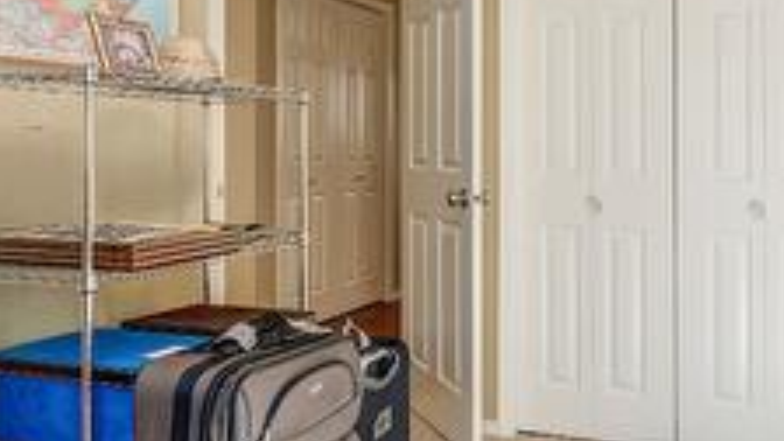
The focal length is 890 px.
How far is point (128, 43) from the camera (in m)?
2.002
